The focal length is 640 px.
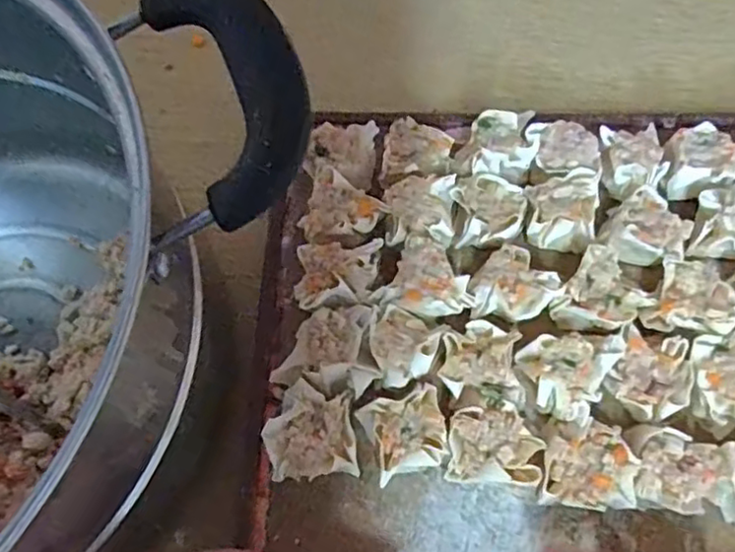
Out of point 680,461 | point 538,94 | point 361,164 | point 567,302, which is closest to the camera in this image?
point 680,461

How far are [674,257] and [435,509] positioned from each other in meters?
0.15

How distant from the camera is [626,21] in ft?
1.23

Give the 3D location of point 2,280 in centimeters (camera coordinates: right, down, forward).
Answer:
(-18.9, 0.2, 33.3)

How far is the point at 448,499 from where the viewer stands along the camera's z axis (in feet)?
0.88

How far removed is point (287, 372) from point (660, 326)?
0.16m

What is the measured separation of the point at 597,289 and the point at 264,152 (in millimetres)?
165

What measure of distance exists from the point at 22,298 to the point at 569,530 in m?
0.28

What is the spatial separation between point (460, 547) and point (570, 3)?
1.015 feet

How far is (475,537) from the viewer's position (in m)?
0.26

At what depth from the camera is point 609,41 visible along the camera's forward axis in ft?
1.21

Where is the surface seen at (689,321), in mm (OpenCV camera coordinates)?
(137, 19, 274)

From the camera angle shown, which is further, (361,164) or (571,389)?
(361,164)

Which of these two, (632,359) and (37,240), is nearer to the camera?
(632,359)

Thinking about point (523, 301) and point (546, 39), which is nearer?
point (523, 301)

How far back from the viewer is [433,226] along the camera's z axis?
294 mm

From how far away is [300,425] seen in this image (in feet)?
0.86

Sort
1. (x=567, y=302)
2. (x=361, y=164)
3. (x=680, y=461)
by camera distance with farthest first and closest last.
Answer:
1. (x=361, y=164)
2. (x=567, y=302)
3. (x=680, y=461)

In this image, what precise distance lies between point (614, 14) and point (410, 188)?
0.19 meters

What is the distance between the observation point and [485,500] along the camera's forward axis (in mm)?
268

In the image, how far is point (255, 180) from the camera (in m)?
0.18

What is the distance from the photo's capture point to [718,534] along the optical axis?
0.26m

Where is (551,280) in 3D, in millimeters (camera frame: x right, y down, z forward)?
(80, 2, 280)
